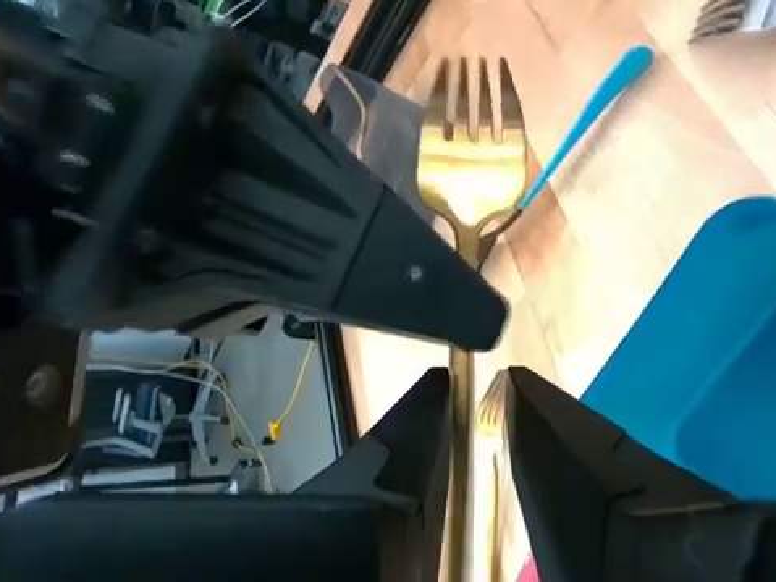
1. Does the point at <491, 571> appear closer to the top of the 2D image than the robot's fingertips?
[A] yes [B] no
B
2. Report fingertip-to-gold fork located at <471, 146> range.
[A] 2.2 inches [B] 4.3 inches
A
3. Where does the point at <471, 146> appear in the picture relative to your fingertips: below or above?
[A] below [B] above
B
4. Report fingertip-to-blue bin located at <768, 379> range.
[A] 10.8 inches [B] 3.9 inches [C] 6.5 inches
C
